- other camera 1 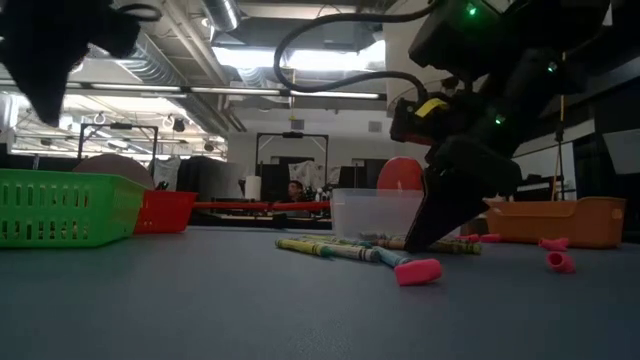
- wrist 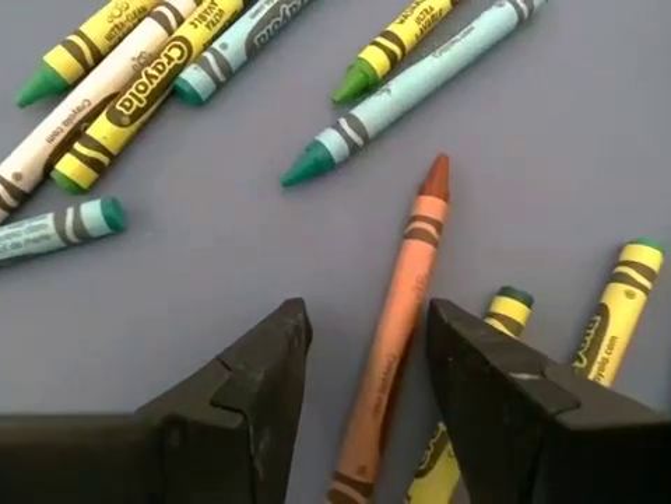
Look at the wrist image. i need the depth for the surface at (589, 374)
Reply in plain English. The scene depth at the surface at (589, 374) is 0.105 m.
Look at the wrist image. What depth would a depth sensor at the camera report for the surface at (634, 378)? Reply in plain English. Along the camera's viewing axis, the surface at (634, 378) is 0.111 m out.
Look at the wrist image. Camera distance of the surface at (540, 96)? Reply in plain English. The surface at (540, 96) sits 0.124 m from the camera.
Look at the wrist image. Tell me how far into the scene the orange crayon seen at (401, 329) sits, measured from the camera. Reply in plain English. The orange crayon seen at (401, 329) lies at roughly 0.105 m from the camera.
